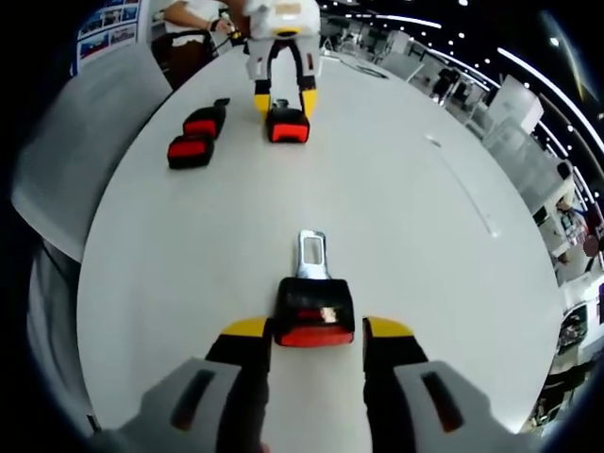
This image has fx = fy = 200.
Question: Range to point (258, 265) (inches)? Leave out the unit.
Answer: 5.9

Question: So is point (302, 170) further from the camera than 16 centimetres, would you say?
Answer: yes

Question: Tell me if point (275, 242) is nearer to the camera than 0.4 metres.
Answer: yes

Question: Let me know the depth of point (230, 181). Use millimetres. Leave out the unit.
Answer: 188

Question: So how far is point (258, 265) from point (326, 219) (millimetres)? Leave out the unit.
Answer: 76

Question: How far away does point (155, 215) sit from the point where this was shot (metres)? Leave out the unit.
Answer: 0.151

